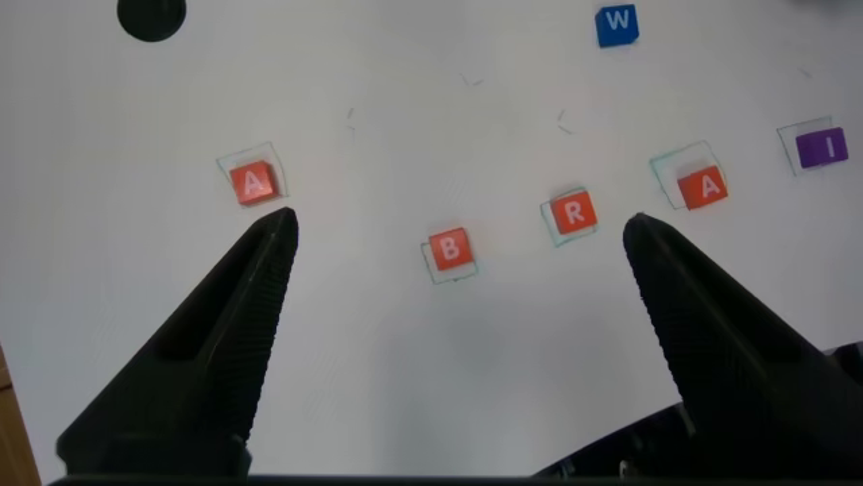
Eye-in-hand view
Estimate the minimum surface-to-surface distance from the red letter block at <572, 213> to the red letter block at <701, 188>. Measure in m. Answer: 0.081 meters
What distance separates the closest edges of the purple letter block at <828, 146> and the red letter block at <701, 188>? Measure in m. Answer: 0.082 meters
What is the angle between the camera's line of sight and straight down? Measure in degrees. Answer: 4 degrees
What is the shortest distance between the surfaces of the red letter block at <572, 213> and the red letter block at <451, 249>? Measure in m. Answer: 0.075 meters
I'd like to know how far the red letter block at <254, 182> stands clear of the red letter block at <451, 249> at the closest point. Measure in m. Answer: 0.132 meters
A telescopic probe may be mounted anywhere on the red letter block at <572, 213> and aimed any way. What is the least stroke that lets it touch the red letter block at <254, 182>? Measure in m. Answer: 0.230 meters
